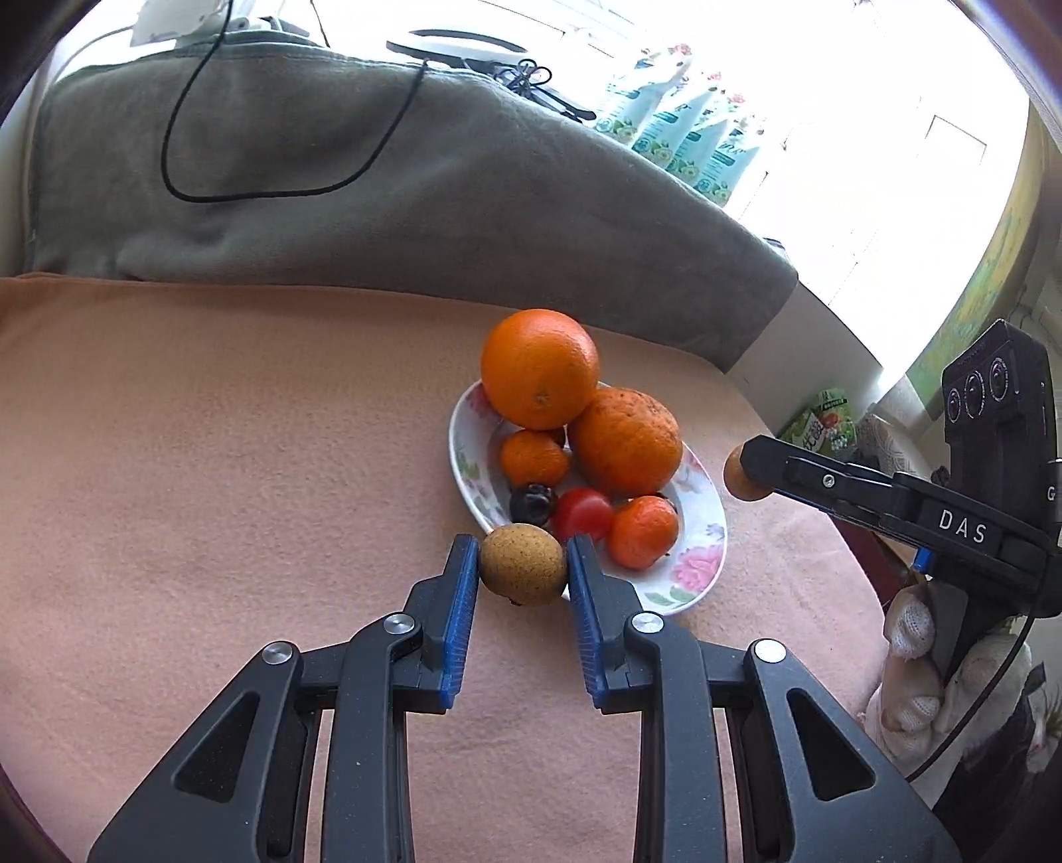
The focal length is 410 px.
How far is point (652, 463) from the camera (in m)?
0.219
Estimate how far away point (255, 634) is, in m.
0.121
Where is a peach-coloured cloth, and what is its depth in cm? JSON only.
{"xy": [200, 465], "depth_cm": 15.5}
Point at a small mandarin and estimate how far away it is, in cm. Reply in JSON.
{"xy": [535, 459], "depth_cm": 20.8}
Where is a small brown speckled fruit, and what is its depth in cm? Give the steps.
Position in the image: (523, 563)
Edges: (523, 524), (523, 605)
Apparent span = 605 - 524 = 81 px
Physical span ≈ 2.4 cm
Distance from the camera = focal length * physical span / apparent span = 410 * 2.4 / 81 = 12.1 cm
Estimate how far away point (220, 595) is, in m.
0.124
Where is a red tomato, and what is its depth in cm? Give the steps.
Position in the image: (585, 515)
Edges: (552, 514), (614, 513)
Apparent span = sqrt((614 - 552)^2 + (514 - 513)^2) = 62 px
Physical span ≈ 3.2 cm
Distance from the camera = focal length * physical span / apparent span = 410 * 3.2 / 62 = 21.2 cm
